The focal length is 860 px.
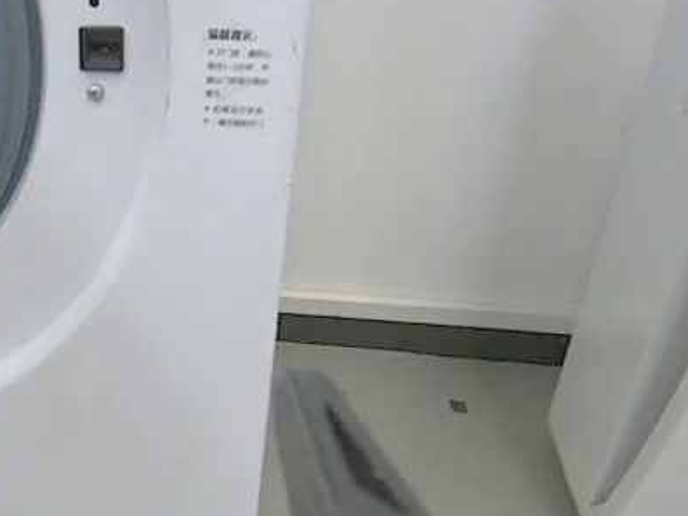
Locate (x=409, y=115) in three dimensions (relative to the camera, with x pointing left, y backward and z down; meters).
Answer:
(-0.060, -0.957, -0.146)

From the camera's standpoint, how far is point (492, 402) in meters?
1.04

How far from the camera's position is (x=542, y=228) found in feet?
3.35

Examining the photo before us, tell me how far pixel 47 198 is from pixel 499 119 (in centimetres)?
60.4

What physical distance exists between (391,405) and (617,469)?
0.878 feet

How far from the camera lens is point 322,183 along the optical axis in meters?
0.98

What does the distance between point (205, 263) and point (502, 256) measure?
627mm

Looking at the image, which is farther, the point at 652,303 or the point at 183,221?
the point at 652,303

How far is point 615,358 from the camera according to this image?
0.81m

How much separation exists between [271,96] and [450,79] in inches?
21.74

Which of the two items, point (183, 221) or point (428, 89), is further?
point (428, 89)

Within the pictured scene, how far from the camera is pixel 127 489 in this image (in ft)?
1.73

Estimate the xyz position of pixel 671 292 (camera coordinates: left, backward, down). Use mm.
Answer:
(-234, -728, 29)

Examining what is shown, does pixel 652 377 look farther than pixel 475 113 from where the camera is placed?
No

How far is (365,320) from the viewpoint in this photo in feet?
3.50

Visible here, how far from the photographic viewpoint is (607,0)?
918mm

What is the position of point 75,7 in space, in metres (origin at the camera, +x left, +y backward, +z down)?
(0.129, -0.411, -0.124)

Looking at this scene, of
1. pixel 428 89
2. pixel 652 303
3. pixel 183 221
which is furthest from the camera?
pixel 428 89

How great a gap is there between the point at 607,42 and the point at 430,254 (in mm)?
266

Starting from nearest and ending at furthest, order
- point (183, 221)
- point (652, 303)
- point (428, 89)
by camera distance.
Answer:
point (183, 221), point (652, 303), point (428, 89)

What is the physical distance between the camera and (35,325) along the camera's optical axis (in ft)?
1.60

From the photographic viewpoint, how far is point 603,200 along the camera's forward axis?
1.01 m

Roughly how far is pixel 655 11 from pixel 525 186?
195 mm
